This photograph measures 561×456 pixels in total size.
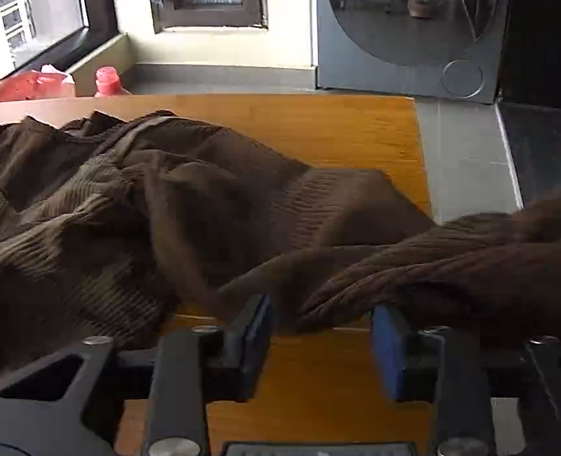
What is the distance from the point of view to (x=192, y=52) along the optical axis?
179.7 cm

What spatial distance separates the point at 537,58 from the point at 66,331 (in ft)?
5.37

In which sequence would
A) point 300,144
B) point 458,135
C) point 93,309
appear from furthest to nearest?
point 458,135 → point 300,144 → point 93,309

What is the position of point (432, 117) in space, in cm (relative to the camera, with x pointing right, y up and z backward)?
(48.9, 35.4, -150.0)

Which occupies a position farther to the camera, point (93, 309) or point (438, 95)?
point (438, 95)

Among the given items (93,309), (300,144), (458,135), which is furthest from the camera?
(458,135)

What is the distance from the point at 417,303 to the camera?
0.509 feet

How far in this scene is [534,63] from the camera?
4.604ft

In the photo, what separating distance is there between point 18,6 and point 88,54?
332 millimetres

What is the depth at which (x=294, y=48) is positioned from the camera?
166.6 cm

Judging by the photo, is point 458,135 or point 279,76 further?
point 279,76

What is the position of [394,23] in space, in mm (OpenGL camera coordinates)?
(360, 654, -1443)

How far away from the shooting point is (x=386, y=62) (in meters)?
1.54

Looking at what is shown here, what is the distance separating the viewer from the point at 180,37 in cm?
176.7

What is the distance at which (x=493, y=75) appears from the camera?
146.4 cm

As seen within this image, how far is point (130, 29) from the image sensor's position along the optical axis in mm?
1792

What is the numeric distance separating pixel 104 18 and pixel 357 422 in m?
1.95

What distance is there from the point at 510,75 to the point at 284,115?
1353 mm

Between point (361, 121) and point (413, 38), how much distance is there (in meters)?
1.23

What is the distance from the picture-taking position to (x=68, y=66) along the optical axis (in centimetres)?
153.3

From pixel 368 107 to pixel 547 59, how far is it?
1.34m

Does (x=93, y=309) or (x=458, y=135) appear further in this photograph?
(x=458, y=135)

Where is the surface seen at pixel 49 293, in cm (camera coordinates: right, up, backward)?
(-11.0, -3.2, -21.3)
